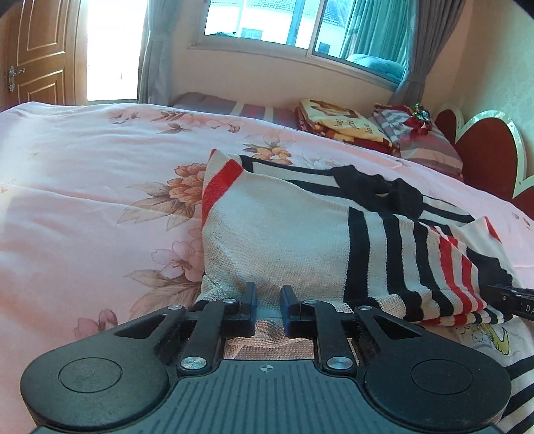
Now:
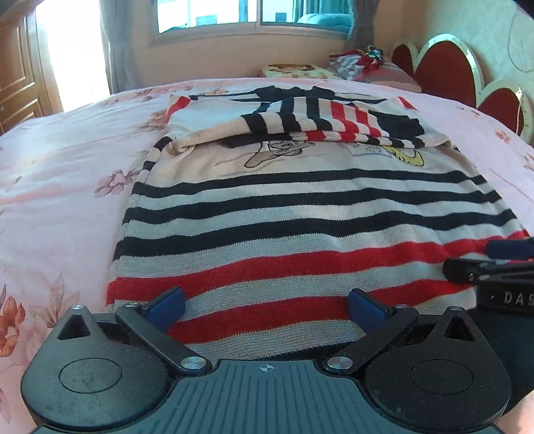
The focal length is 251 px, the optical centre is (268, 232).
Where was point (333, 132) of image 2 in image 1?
[450, 314]
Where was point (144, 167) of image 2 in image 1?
hidden
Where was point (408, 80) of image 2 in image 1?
[452, 154]
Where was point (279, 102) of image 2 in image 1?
[380, 225]
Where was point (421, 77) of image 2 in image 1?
[463, 151]
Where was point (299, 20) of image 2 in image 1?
[349, 58]
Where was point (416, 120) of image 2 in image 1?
[508, 274]
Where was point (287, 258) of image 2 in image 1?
out of view
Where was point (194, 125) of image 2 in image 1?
[257, 260]
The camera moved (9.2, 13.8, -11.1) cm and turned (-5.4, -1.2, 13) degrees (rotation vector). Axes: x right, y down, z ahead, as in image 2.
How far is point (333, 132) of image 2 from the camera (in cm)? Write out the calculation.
Same point in image 1: (450, 314)
Lens distortion: too large to triangulate
Depth by eye: about 27.6 cm
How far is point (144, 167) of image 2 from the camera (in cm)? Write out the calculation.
Same point in image 1: hidden, so can't triangulate
Depth by eye: about 22.8 cm
